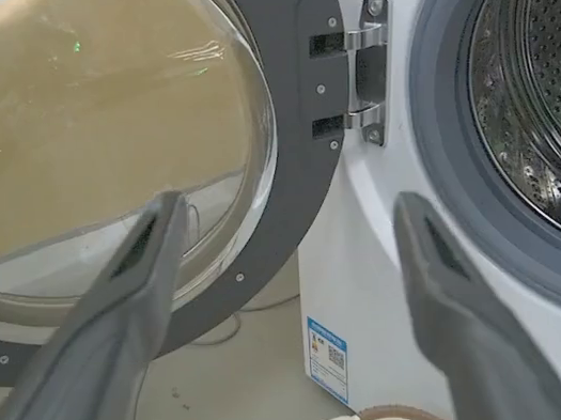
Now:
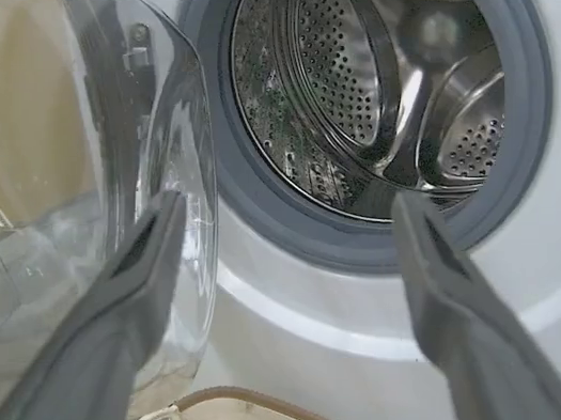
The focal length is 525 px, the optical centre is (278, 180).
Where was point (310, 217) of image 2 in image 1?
[548, 244]
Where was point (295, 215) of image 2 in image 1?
[529, 239]
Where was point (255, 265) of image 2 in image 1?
hidden
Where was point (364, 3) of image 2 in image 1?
out of view
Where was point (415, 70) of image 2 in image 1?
out of view
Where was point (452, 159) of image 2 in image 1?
out of view
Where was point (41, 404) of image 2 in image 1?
on the gripper
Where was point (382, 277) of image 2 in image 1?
out of view
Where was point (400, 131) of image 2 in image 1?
out of view
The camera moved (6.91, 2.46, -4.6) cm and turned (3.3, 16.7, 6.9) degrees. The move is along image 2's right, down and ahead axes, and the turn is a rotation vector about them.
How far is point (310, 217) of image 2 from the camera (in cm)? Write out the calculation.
Same point in image 1: (548, 244)
Lens distortion: small
Without the rotation = (548, 244) rotated by (-3.3, -16.7, -6.9) degrees = (384, 246)
Shift in x = 384 − 310 = 74 px
Pixels from centre = 384 − 278 = 106 px
Depth = (focal length × move right − pixels from centre × move ahead) ÷ shift = (525 × 6.91 − 106 × (-4.6)) ÷ 74 = (3627.75 − (-487.6)) ÷ 74 = 4115.35 ÷ 74 = 55.6 cm
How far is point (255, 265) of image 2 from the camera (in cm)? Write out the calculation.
Same point in image 1: hidden, so can't triangulate
Depth ≈ 56.6 cm
